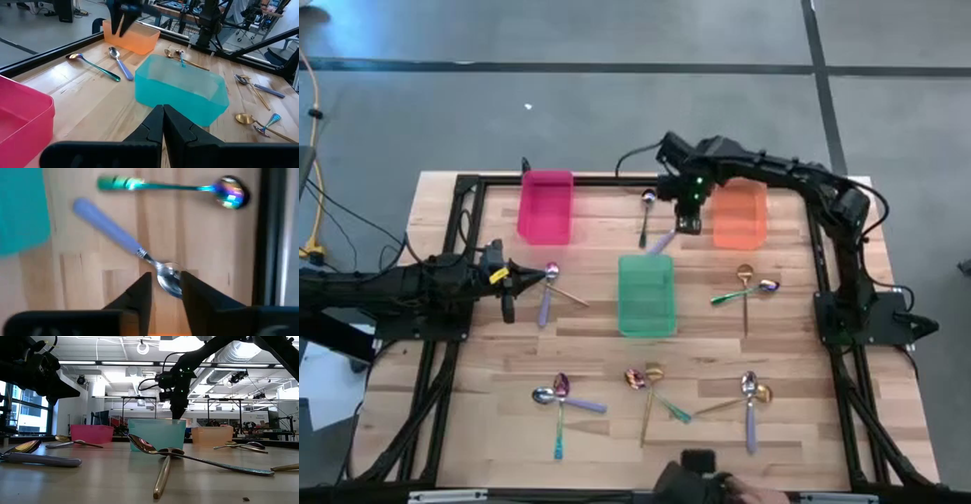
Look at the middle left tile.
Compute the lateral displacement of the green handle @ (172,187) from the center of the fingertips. right 1 cm
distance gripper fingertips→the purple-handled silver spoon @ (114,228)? 9 cm
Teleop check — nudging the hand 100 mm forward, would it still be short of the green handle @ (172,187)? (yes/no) no
